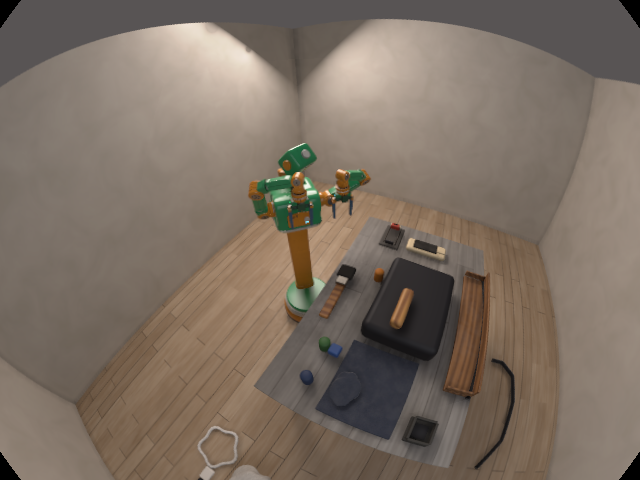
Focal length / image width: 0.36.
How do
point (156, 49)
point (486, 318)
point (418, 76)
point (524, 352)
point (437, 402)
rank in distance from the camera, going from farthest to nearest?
1. point (418, 76)
2. point (524, 352)
3. point (156, 49)
4. point (486, 318)
5. point (437, 402)

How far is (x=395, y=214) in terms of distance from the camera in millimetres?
2968

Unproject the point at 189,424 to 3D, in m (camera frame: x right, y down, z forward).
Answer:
(-0.973, 1.376, 1.136)

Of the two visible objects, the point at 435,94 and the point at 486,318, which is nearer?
the point at 486,318

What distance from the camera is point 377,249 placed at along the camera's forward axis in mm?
1407

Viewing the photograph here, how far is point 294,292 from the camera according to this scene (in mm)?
1861

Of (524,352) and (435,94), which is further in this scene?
(435,94)

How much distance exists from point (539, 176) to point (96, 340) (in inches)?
202.30

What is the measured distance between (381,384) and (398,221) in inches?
92.27

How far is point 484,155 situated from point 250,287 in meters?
3.077

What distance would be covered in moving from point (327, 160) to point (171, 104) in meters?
2.407

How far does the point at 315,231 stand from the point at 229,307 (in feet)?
4.383

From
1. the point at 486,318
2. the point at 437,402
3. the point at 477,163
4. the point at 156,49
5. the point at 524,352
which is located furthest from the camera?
the point at 477,163

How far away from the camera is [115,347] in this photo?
4.835 feet

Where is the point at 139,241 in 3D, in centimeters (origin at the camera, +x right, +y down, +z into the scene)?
(-161.6, 1.3, 163.0)

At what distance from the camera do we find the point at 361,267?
1303 millimetres

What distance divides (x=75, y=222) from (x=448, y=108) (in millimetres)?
3781

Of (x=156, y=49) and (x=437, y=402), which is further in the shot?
(x=156, y=49)

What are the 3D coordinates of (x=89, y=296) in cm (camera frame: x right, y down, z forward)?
(-195.5, 47.9, 121.7)

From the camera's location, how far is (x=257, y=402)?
1.335 metres

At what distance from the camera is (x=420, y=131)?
8.101 ft

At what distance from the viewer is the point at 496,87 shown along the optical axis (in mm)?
1626

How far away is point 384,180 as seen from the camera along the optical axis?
3.162m
